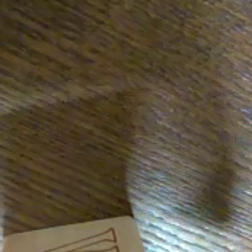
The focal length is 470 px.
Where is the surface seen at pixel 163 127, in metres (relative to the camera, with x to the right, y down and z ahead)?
(0.008, 0.000, 0.109)

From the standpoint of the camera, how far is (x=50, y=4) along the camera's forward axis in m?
0.098

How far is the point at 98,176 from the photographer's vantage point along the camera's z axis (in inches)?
4.33

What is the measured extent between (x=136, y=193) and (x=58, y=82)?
3.2 centimetres

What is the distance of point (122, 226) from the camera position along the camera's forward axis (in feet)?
0.350

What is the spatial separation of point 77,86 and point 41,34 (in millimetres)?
14

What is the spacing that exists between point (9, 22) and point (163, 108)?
0.039 metres

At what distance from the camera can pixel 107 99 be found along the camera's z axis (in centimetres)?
10.5

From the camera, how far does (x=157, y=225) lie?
0.116 m

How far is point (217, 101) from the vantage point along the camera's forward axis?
4.32 inches

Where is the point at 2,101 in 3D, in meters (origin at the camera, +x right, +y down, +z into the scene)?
(-0.027, -0.005, 0.102)

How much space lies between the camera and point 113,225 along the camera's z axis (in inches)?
4.24

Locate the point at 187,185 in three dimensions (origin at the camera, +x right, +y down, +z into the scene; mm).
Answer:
(14, 14, 114)

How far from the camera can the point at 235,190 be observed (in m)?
0.117

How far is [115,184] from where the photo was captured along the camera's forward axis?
0.365 ft
